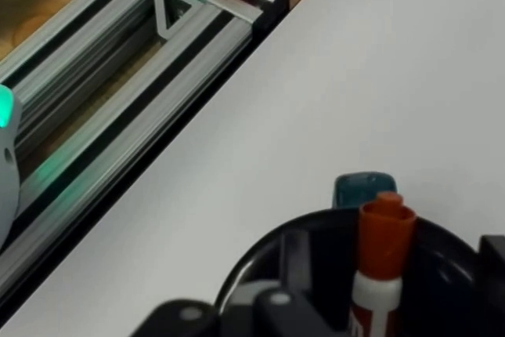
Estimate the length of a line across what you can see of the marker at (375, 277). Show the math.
True size ≈ 1.5 cm
Edges: (355, 274), (401, 282)
Size in the image = √((401 − 355)² + (282 − 274)²) = 47 px
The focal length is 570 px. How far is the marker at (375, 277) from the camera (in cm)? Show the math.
Depth = focal length × true size ÷ size in the image = 570 × 1.5 ÷ 47 = 18.2 cm
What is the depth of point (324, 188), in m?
0.318
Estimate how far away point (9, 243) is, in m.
0.301
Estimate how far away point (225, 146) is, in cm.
33.1
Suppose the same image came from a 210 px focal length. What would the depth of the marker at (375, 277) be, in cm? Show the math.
Depth = focal length × true size ÷ size in the image = 210 × 1.5 ÷ 47 = 6.7 cm
